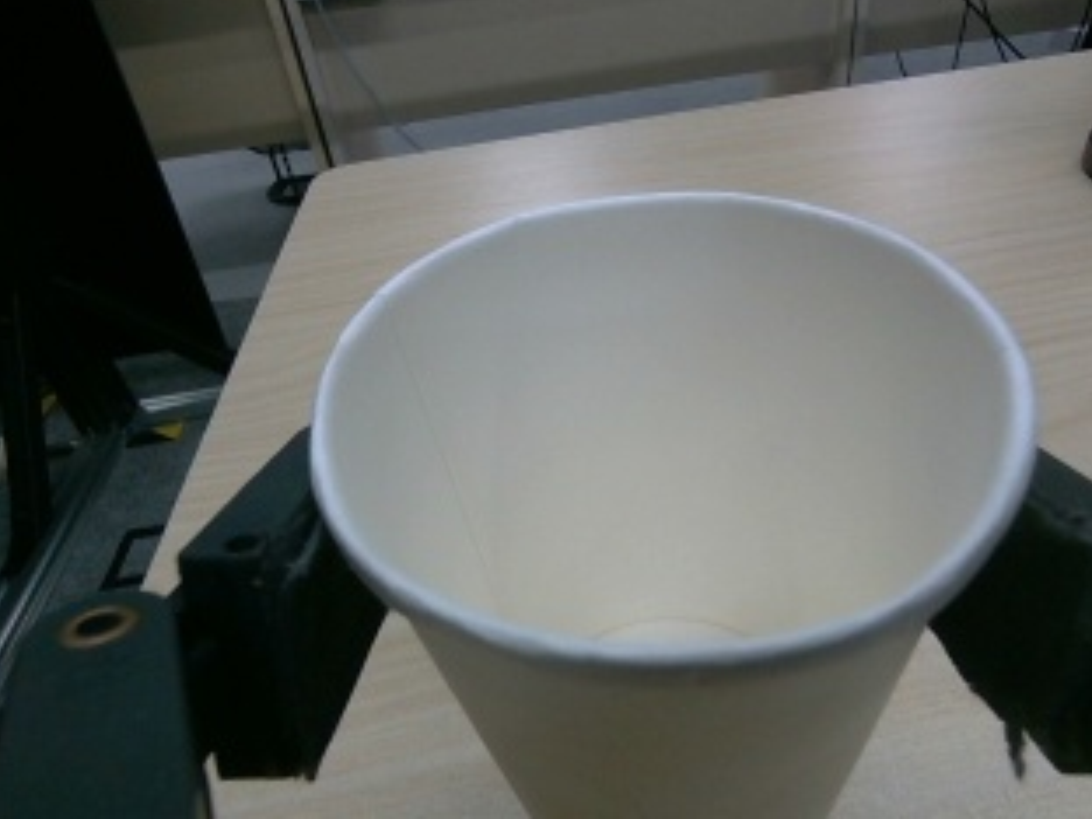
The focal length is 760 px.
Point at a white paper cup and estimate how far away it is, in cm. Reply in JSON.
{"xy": [673, 449], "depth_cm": 11.0}
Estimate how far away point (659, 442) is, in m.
0.110
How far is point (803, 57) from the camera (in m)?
1.650
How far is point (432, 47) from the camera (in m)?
1.545
